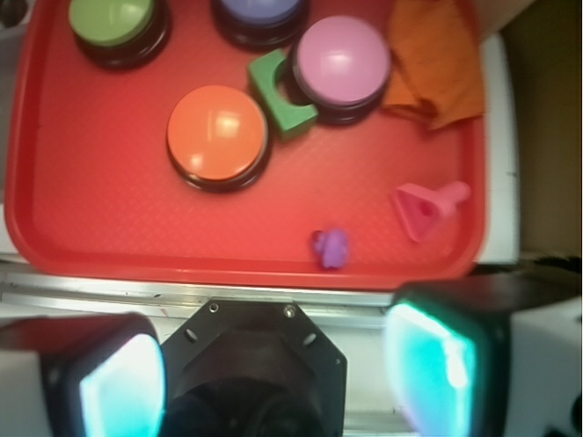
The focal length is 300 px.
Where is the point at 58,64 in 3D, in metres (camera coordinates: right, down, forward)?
(-0.199, -0.144, 0.253)

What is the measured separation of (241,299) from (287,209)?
83 millimetres

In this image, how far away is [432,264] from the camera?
0.844ft

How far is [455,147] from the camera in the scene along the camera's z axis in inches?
10.34

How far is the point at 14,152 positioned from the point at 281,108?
0.23 m

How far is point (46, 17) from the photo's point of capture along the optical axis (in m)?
0.25

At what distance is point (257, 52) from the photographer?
25.7cm

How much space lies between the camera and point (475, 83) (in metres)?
0.24

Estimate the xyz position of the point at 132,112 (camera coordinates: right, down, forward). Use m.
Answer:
(-0.125, -0.095, 0.254)

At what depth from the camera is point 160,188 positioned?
253 millimetres

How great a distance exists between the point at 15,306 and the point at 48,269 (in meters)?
0.05

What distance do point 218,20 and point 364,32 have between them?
4.82 inches

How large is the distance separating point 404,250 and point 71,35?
35.9cm

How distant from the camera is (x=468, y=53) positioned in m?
0.24

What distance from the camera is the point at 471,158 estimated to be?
25.4 centimetres

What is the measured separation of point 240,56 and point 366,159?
0.14m

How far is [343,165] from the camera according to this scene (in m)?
0.26

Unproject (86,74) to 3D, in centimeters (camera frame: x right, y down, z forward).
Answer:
(-16.9, -13.2, 25.3)
